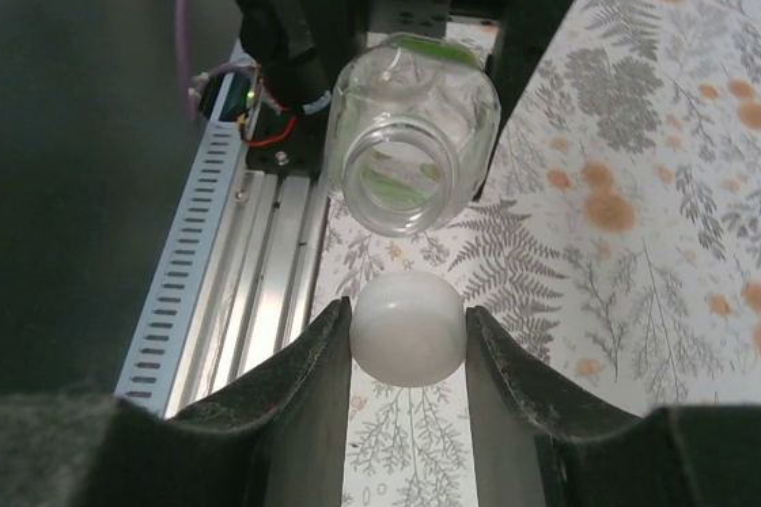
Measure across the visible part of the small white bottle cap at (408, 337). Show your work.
Actual span ≈ 3.1 cm
Opposite edges: (408, 271), (408, 386)
Apparent span = 386 − 271 = 115 px
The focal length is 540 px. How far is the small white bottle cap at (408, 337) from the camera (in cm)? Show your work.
Depth = focal length × actual span / apparent span = 540 × 3.1 / 115 = 14.6 cm
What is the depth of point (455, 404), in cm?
39.4
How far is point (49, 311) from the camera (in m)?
0.421
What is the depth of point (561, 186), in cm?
50.2
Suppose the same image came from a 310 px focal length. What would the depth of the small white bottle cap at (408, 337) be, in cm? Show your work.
Depth = focal length × actual span / apparent span = 310 × 3.1 / 115 = 8.4 cm
